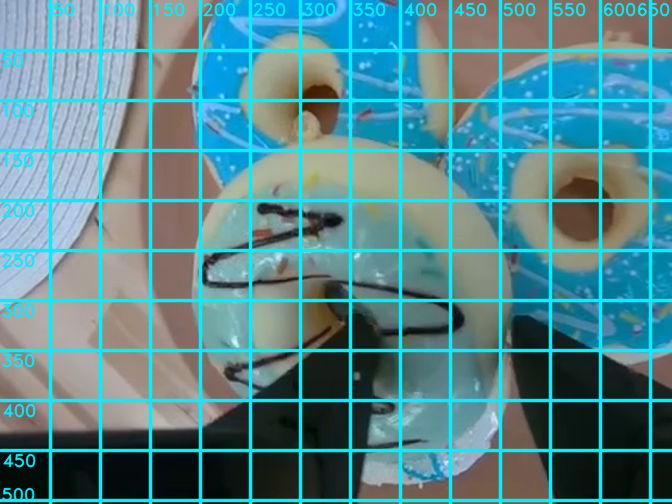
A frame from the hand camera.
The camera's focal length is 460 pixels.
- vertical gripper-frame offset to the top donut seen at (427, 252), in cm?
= 2.4 up
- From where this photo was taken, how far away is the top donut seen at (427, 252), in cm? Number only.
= 9.2
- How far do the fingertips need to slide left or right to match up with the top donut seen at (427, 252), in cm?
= 0.5 to the left
